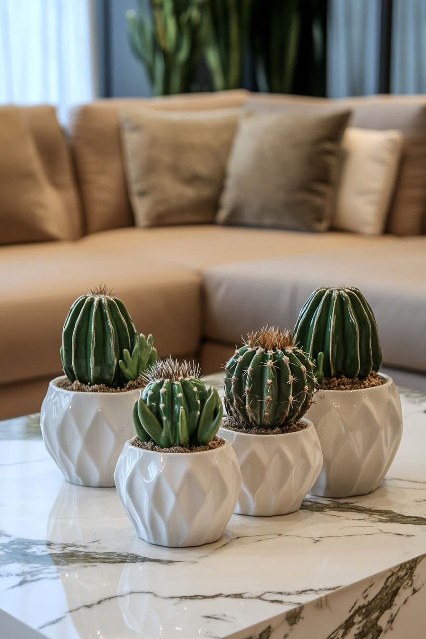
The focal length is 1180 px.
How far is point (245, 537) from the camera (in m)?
2.47
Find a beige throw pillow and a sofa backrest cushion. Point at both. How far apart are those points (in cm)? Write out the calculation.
Beige throw pillow: pixel (283, 171), depth ~ 456.4 cm
Sofa backrest cushion: pixel (109, 152), depth ~ 473.8 cm
Difference in the image plane ~ 69.8 cm
Depth difference = 473.8 - 456.4 = 17.4 cm
Total distance = sqrt(difference in the image plane**2 + depth difference**2) = sqrt(69.8**2 + 17.4**2) = 71.9 cm
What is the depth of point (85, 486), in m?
2.63
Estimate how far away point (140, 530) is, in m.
2.45
